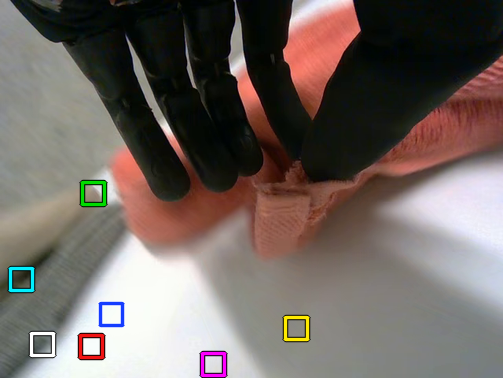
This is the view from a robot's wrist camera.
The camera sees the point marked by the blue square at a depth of 19.6 centimeters.
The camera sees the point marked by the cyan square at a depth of 28.3 centimeters.
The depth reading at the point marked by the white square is 20.2 centimeters.
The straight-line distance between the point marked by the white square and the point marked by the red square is 4.8 centimeters.
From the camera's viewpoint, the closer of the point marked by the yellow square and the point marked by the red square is the point marked by the yellow square.
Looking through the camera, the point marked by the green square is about 33.3 centimeters away.
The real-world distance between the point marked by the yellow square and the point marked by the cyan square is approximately 28.3 centimeters.
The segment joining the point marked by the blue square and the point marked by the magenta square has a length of 9.8 centimeters.
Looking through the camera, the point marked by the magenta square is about 13.2 centimeters away.
